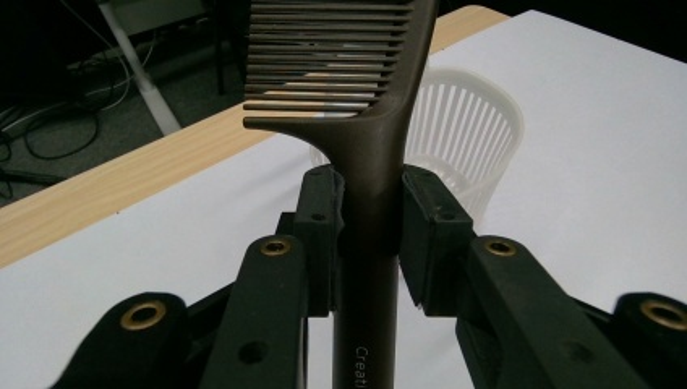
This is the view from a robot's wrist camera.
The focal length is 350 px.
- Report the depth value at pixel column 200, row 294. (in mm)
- That's 250 mm.
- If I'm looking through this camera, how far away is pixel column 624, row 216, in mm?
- The depth is 283 mm.
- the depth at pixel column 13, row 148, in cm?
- It's about 136 cm away.
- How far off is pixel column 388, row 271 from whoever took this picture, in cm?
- 10 cm from the camera.
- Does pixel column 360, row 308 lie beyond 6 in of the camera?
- no
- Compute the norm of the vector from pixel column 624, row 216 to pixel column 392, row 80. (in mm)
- It's about 287 mm.
